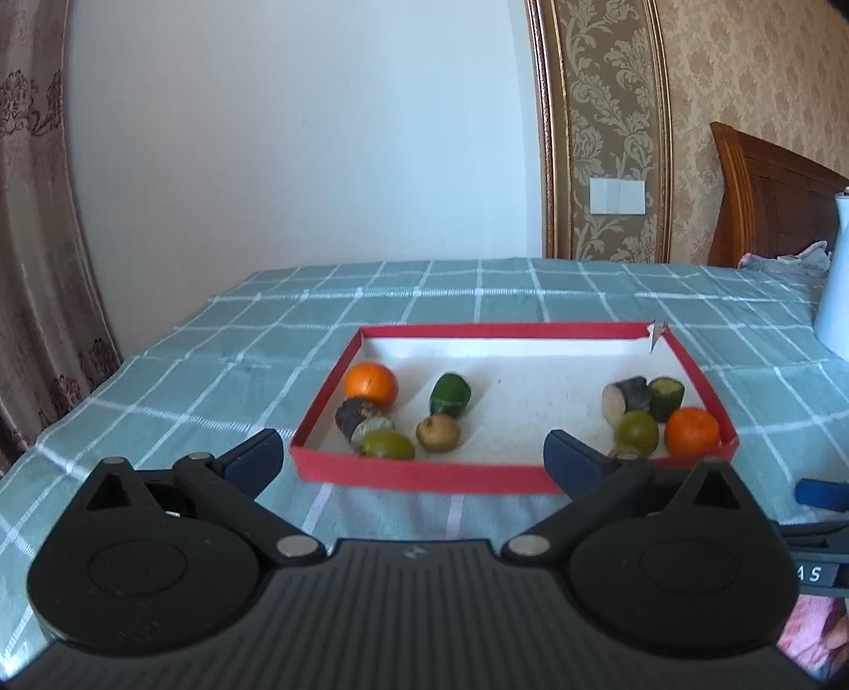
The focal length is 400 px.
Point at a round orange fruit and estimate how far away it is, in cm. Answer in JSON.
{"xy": [372, 381], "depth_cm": 31.3}
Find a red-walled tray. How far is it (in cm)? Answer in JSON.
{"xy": [537, 379], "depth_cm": 35.2}
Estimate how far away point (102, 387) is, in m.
0.402
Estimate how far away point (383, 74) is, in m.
0.765
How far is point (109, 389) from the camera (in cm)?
39.5
